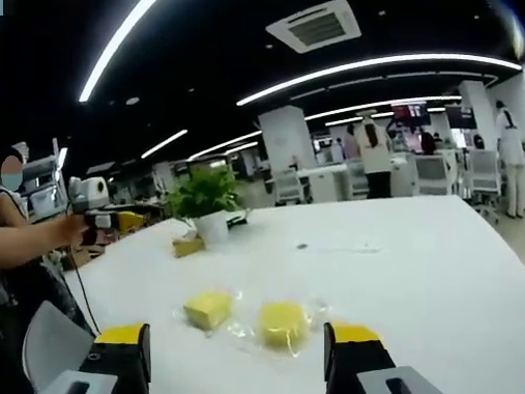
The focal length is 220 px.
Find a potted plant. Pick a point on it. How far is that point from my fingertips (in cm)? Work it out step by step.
Where the fingertips would meet: pixel (254, 318), depth: about 12.8 cm
Potted plant: pixel (203, 199), depth: about 87.3 cm
Ahead = object depth - fingertip depth = 87.3 - 12.8 = 74.5 cm
Right of the fingertips: about -14.2 cm
Down from the fingertips: about -17.7 cm
Total distance = sqrt(ahead^2 + right^2 + down^2) = sqrt(74.5^2 + (-14.2)^2 + (-17.7)^2) = 77.9 cm
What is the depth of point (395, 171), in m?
2.248
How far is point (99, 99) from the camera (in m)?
2.492
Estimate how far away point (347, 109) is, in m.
4.799
